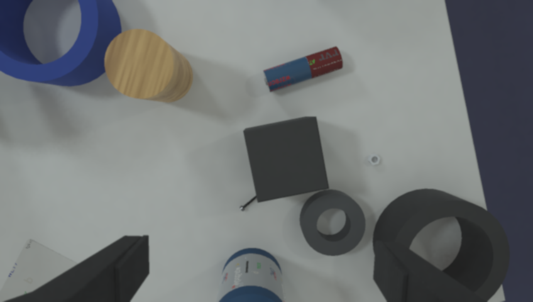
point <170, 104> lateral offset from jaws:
left: 3.5 in
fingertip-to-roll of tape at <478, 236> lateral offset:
right: 7.7 in
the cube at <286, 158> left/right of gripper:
right
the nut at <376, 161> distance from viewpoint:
13.4 in
